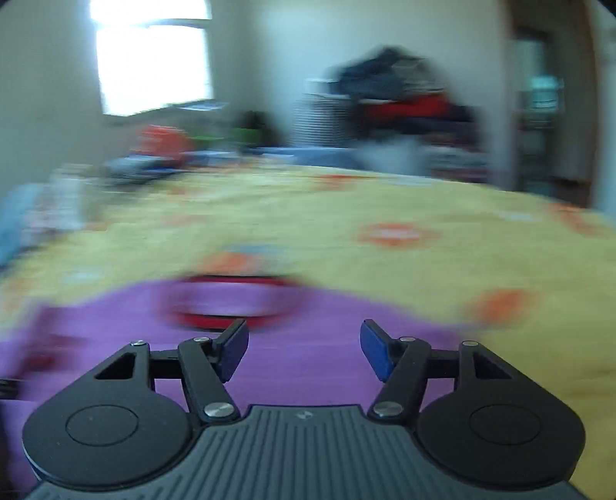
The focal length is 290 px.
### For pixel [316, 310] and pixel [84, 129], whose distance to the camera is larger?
pixel [84, 129]

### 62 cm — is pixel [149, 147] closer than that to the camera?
no

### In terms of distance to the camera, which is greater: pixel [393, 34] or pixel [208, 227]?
pixel [393, 34]

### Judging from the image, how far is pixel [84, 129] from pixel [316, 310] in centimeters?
246.5 cm

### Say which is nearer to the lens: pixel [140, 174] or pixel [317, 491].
pixel [317, 491]

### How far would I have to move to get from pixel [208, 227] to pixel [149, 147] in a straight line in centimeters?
136.5 cm

